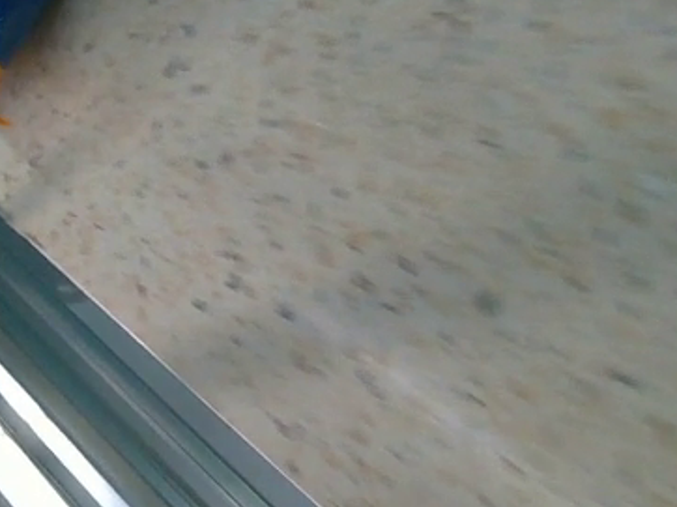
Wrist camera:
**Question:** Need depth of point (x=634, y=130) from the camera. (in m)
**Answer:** Roughly 0.138 meters from the viewpoint.

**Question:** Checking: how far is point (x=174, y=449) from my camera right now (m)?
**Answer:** 0.197 meters or so.

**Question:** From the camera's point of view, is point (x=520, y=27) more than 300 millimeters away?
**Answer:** no

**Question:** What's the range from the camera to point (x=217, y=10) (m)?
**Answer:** I'd say 0.181 meters.

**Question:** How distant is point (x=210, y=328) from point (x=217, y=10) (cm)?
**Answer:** Close to 7.8 centimeters.

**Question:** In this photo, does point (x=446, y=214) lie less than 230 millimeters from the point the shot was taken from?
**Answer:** yes

